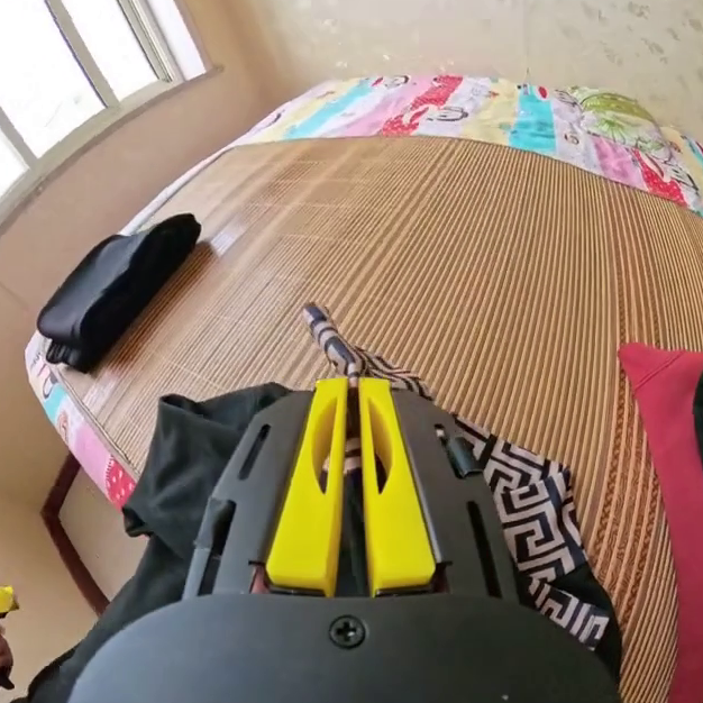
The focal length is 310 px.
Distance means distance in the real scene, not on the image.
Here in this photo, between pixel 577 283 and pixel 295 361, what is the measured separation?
398mm

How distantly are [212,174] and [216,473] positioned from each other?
3.099ft

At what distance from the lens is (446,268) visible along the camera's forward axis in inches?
16.51

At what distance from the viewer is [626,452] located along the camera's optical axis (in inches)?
9.37

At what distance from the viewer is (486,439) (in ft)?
0.896

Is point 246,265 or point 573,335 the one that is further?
point 246,265

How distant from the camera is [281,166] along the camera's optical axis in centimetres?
75.2

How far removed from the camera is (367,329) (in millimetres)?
383

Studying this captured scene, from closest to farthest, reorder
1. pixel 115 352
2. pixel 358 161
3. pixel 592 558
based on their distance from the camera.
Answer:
1. pixel 592 558
2. pixel 115 352
3. pixel 358 161

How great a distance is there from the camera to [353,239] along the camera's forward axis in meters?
0.493

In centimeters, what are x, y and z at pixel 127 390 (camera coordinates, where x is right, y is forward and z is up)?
(-35.8, 42.4, -5.3)

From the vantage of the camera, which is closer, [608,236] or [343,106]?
[608,236]

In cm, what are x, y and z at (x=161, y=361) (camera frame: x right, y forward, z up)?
(-29.8, 44.0, -0.9)

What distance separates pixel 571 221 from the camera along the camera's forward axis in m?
0.445

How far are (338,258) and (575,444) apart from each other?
0.397 meters

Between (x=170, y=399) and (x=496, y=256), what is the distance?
18.73 inches

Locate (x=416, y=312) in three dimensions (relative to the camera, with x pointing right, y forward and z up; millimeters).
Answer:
(79, 384, 49)

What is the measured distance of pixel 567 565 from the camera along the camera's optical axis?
0.604ft

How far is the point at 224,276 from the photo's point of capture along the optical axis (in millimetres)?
519

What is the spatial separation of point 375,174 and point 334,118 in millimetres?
552

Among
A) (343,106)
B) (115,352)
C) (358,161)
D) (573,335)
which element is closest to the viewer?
(573,335)

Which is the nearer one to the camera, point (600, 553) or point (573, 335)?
point (600, 553)

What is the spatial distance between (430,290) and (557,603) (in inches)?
14.60
